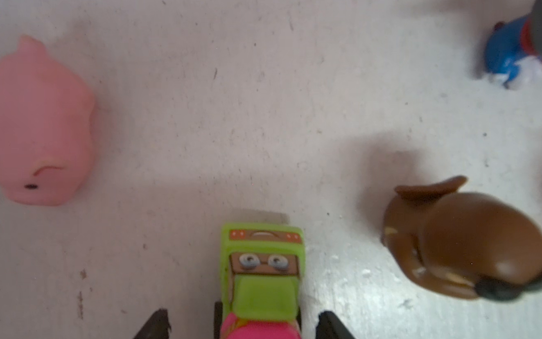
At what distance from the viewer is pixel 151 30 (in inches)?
3.95

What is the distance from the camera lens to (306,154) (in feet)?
0.352

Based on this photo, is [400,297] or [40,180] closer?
[40,180]

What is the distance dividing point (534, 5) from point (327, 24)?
0.060 m

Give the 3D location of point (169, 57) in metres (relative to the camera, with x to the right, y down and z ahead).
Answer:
(-0.039, -0.040, 0.101)

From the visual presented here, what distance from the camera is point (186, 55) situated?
102 mm

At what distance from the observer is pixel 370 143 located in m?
0.110

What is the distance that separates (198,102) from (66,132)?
0.045m

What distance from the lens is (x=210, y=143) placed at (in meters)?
0.103

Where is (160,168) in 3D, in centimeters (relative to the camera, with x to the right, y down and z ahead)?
(-4.3, 0.0, 10.1)

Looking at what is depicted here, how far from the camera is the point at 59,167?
0.259 ft

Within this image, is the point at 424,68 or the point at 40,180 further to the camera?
the point at 424,68

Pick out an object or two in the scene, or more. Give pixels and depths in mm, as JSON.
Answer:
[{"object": "pink-green car", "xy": [255, 272], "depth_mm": 83}, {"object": "brown figurine", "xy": [464, 245], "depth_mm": 77}]

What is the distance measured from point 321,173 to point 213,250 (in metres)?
0.050

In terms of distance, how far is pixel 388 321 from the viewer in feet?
0.372

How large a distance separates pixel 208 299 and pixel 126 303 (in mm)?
32

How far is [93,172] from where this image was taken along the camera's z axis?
3.87 inches
